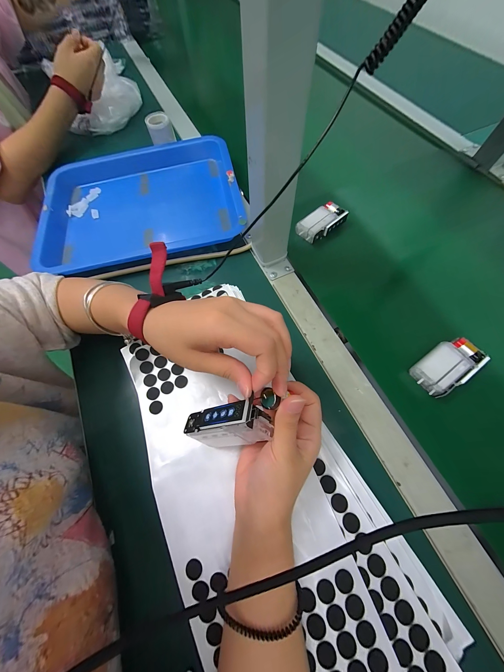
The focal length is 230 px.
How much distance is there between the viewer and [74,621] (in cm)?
16.0

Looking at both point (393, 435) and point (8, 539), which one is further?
point (393, 435)

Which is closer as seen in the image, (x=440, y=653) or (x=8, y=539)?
(x=8, y=539)

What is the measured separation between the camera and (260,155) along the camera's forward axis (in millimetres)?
230

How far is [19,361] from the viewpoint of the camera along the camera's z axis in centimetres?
23.2

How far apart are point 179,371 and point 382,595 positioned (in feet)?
0.893

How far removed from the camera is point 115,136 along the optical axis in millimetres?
520

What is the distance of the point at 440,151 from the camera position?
0.446 m

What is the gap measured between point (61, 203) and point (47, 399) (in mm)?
358

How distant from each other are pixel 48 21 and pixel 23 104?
0.230 metres

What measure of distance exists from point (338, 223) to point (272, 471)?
368 millimetres

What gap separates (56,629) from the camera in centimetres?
15.1

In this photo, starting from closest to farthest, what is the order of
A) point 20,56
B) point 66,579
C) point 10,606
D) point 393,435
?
point 10,606 → point 66,579 → point 393,435 → point 20,56

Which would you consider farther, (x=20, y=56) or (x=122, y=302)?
(x=20, y=56)

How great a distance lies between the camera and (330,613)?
0.184m

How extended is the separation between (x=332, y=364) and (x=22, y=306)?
0.343 m

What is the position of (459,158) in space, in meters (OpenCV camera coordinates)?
(0.394, -0.336, 0.437)

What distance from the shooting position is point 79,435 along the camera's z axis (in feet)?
0.887

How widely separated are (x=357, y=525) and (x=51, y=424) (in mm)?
312

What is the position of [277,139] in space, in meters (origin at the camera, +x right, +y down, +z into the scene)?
(0.024, -0.184, 0.215)

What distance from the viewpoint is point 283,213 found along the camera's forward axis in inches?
10.75

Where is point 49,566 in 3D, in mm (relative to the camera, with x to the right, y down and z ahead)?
(-151, 172, 172)

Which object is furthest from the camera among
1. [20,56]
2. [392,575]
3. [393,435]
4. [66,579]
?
[20,56]
